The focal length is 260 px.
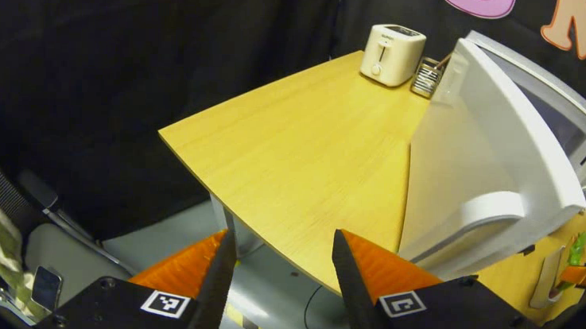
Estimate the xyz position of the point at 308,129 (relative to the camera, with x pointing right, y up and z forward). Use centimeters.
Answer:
(2.8, 7.1, 46.0)

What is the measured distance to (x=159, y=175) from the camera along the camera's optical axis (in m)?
0.798

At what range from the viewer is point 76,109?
42.8cm

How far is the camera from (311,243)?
1.013ft

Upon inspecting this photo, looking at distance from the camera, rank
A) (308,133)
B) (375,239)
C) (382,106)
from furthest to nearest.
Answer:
(382,106), (308,133), (375,239)

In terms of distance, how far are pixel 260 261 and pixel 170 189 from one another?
1.614ft

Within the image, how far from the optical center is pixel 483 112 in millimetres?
189

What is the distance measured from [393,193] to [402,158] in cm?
9.9

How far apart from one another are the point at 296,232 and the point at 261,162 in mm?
135

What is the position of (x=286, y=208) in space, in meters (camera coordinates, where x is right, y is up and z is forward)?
(-0.008, -0.068, 0.340)

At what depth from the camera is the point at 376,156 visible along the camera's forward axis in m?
0.436

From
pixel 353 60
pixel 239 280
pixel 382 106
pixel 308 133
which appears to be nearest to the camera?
pixel 308 133

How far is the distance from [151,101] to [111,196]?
43.3 centimetres

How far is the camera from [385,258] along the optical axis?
0.368 feet

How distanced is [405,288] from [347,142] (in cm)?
38.3

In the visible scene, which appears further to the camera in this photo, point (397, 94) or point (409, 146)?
point (397, 94)

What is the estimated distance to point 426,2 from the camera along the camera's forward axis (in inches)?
22.89

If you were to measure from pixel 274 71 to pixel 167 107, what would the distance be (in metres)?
0.417

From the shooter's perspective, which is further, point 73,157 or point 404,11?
point 404,11

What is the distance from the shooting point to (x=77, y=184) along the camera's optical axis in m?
0.573

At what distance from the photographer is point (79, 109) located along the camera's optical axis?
432 millimetres

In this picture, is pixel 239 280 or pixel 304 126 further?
pixel 239 280

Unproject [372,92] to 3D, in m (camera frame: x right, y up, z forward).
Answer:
(0.206, 0.204, 0.604)
